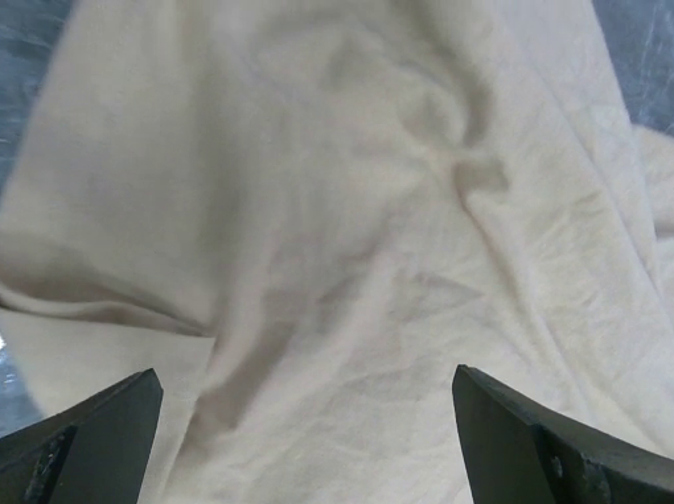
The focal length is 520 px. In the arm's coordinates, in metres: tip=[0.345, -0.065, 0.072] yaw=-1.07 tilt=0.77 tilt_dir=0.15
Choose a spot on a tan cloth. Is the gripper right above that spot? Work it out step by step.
Tan cloth: at (300, 207)
Where the gripper would land: (256, 341)
Offset right in the image: about 0.019 m
Offset up in the image: about 0.053 m
Image right, in the arm's axes = (cos(yaw), sin(yaw)) = (cos(-1.07), sin(-1.07)) = (0.480, -0.877)
Image up, in the arm's axes = (-sin(yaw), cos(yaw)) = (0.877, 0.480)
Move = offset right * image right + offset up * image up = 0.019 * (0.480, -0.877) + 0.053 * (0.877, 0.480) = (0.056, 0.009) m
New position = tip + move = (0.345, -0.065) + (0.056, 0.009) = (0.401, -0.056) m
Length of the move = sqrt(0.056^2 + 0.009^2) = 0.057 m
Lined up (within 0.02 m)? 0.057 >= 0.02, so no
